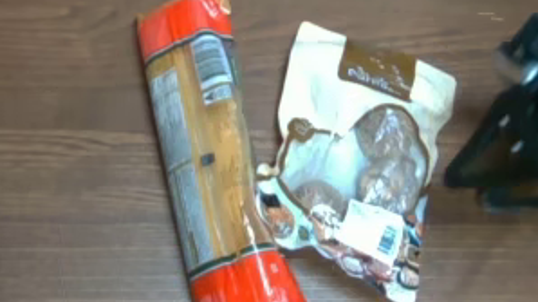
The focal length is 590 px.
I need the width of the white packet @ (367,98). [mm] I'd say 125 mm.
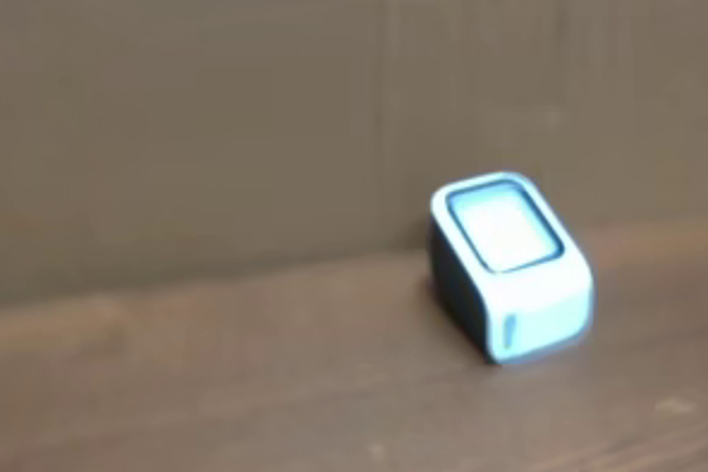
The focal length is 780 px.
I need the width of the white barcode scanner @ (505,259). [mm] I'd say 105 mm.
